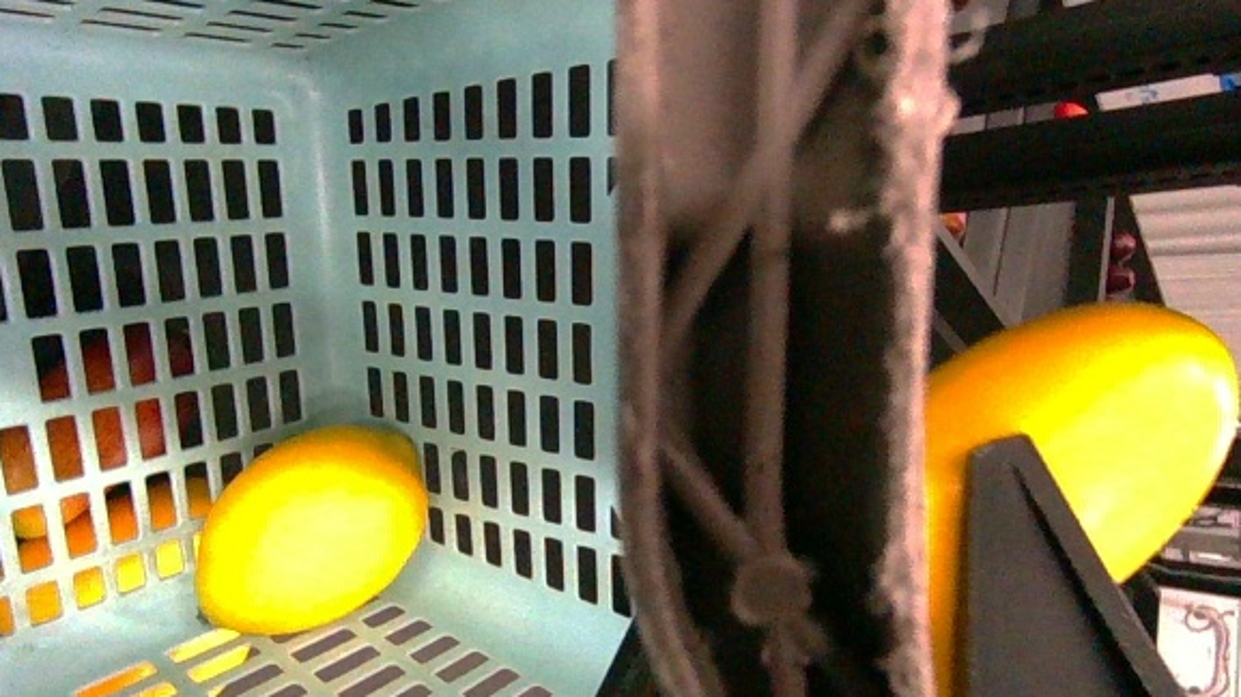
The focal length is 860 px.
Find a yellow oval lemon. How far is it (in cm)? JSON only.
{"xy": [306, 530], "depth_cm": 29.6}
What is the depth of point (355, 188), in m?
0.314
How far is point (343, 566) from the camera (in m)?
0.306
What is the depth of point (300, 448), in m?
0.306
